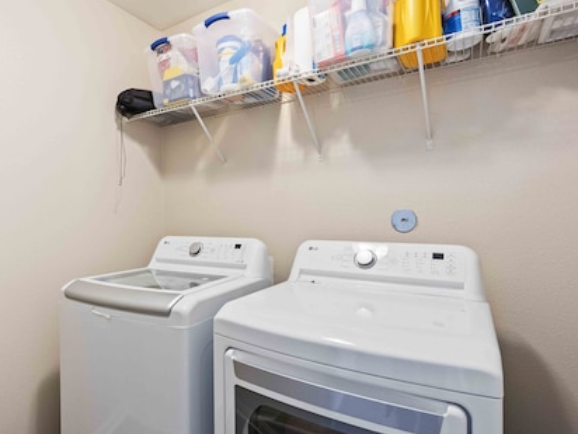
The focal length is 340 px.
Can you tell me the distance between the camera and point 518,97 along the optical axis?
1.47 m

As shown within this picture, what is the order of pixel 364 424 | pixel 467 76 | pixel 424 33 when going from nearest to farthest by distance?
pixel 364 424, pixel 424 33, pixel 467 76

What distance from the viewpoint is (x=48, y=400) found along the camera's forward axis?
145 centimetres

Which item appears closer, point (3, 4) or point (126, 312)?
point (126, 312)

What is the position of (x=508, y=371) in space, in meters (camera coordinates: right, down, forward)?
(0.81, 0.59, 1.47)

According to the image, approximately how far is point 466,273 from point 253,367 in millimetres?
799

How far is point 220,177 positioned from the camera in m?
2.00

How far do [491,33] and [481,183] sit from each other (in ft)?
1.76

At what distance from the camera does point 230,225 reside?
1.95m

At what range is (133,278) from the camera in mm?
1455

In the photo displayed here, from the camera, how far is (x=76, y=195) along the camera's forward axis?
1.59m

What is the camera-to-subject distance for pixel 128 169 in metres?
1.90

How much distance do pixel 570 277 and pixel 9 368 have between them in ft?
7.37

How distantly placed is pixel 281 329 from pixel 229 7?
1.88 meters

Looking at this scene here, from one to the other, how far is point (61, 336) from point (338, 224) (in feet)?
4.32

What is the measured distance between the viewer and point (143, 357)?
103 centimetres

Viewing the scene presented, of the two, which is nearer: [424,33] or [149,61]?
[424,33]

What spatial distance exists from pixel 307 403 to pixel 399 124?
4.07 feet

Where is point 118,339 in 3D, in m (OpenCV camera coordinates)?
(-0.59, 0.42, 1.08)

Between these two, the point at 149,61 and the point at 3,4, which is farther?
the point at 149,61

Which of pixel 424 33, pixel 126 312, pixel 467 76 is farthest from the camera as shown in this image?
pixel 467 76

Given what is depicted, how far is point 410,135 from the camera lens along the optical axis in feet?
5.27

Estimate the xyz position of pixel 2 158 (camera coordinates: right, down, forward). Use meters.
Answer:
(-1.25, -0.26, 1.27)
